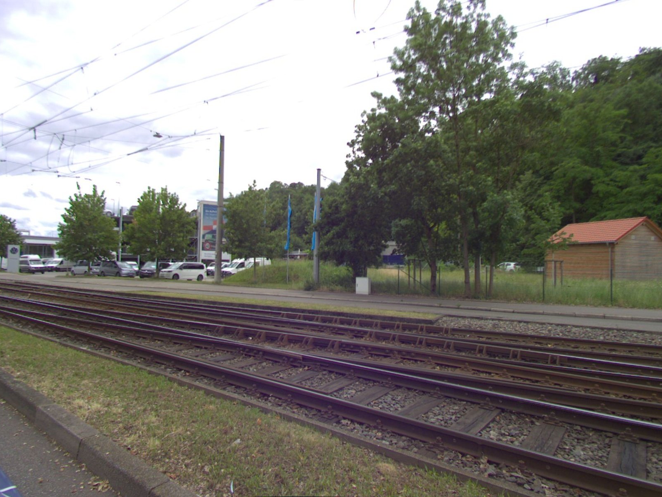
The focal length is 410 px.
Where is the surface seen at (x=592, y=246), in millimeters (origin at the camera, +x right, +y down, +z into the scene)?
(19157, -155, 31921)

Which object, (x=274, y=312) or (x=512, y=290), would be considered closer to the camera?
(x=274, y=312)

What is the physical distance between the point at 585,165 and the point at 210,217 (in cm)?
5225

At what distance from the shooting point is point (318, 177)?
2686 cm

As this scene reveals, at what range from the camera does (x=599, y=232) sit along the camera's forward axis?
32.6 meters

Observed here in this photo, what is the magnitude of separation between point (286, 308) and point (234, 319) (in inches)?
96.8

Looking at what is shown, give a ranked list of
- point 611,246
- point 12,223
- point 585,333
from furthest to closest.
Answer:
1. point 12,223
2. point 611,246
3. point 585,333

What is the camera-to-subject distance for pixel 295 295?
78.6ft

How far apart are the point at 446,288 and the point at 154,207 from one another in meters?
28.3

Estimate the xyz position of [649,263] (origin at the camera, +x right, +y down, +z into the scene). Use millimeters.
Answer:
(22710, 1038, 31280)

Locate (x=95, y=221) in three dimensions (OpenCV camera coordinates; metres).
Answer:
(-26.03, -2.89, 43.92)

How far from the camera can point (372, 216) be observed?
21967 mm

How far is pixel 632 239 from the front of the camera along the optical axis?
101 feet

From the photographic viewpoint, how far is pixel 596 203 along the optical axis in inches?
2027

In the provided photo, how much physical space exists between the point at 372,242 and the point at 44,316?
17499mm

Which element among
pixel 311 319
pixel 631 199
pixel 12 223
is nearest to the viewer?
pixel 311 319

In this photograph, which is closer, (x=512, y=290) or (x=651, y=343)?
(x=651, y=343)

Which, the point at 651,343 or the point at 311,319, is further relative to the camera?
the point at 311,319

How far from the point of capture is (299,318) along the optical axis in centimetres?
1212

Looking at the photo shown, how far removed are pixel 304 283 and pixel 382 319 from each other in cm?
1518

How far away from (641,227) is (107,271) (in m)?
50.0

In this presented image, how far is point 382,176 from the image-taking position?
20.9 m

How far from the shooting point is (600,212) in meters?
50.9
